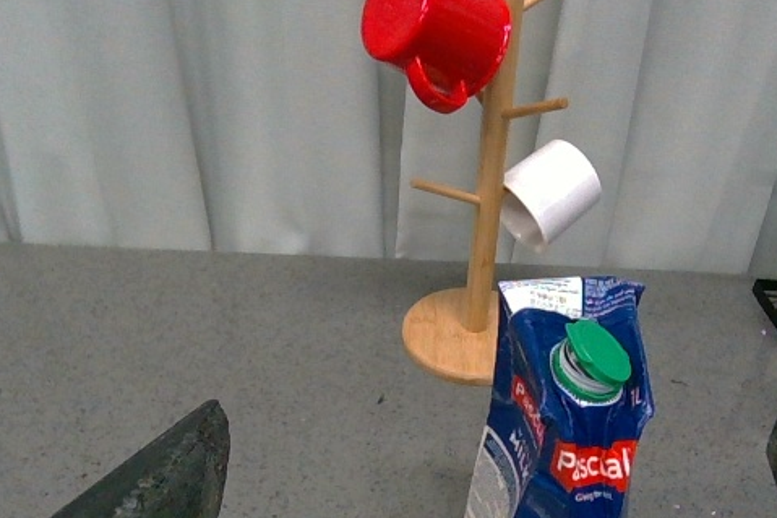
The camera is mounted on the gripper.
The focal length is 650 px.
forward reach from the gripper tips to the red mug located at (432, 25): 329 mm
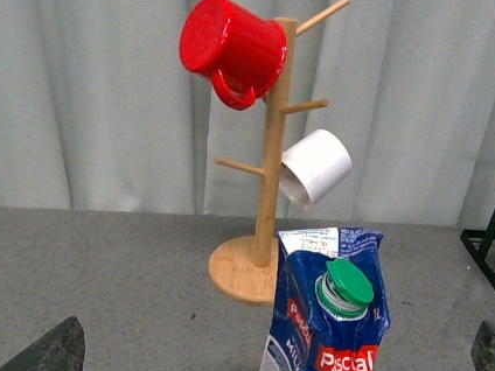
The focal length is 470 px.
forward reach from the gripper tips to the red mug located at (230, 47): 329 mm
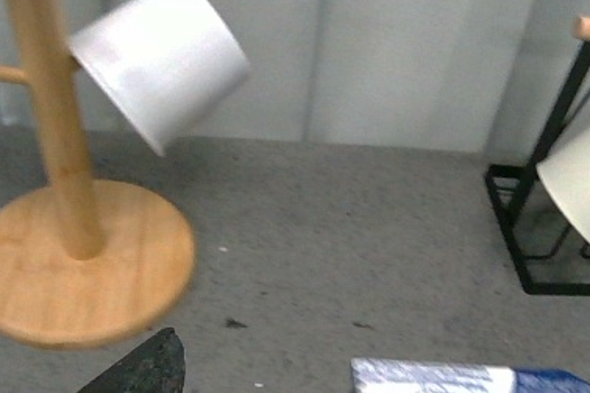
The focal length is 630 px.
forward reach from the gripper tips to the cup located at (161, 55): 224 mm
